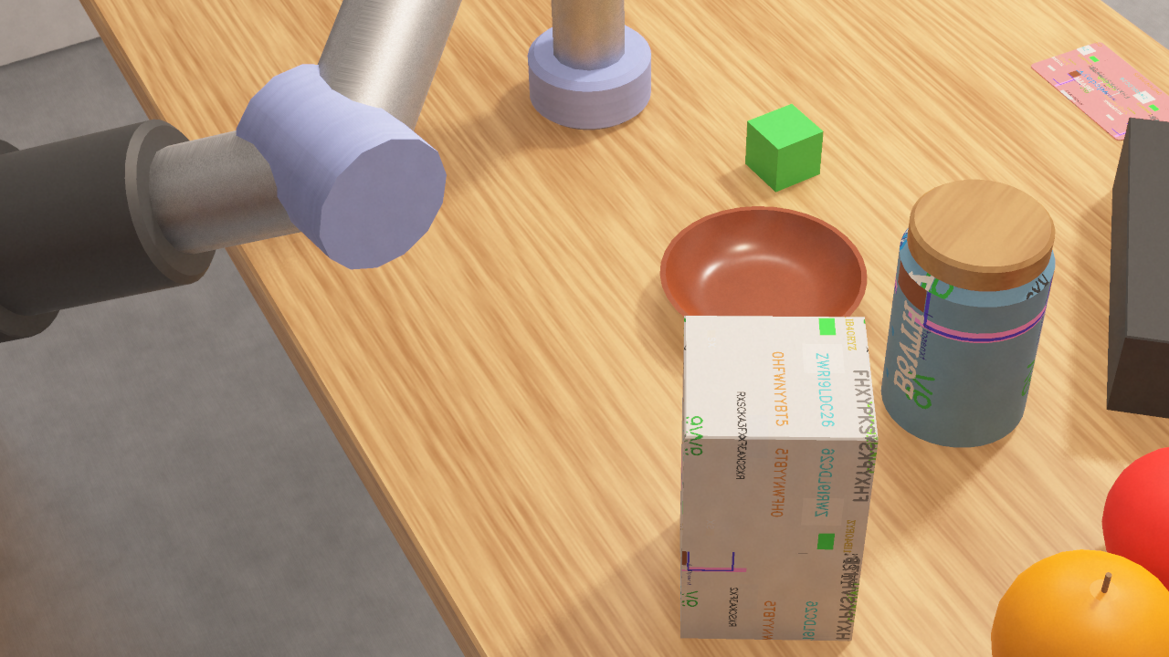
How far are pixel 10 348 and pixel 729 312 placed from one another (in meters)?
1.595

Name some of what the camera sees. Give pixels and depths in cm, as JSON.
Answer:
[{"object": "card", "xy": [1104, 88], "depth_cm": 106.9}, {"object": "box", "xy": [774, 475], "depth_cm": 70.7}]

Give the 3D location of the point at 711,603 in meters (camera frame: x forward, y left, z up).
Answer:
(0.766, -0.055, -0.119)

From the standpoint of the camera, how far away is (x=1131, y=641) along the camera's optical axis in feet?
2.285

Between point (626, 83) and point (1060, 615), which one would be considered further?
point (626, 83)

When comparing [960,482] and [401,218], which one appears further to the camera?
[960,482]

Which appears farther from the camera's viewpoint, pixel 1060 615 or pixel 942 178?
pixel 942 178

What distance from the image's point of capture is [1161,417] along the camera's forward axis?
87.3 cm

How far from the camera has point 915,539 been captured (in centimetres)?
82.2

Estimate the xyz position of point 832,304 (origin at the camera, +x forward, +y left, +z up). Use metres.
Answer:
(0.928, -0.130, 0.013)

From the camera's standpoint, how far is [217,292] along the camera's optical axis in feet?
7.761

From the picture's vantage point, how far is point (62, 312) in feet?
7.692

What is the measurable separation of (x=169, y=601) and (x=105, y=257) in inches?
54.75

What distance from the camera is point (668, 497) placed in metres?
0.844

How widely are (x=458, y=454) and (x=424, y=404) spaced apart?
4.0 centimetres

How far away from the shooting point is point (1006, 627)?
2.368 ft

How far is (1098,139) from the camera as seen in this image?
3.395ft

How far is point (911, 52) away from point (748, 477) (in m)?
0.477
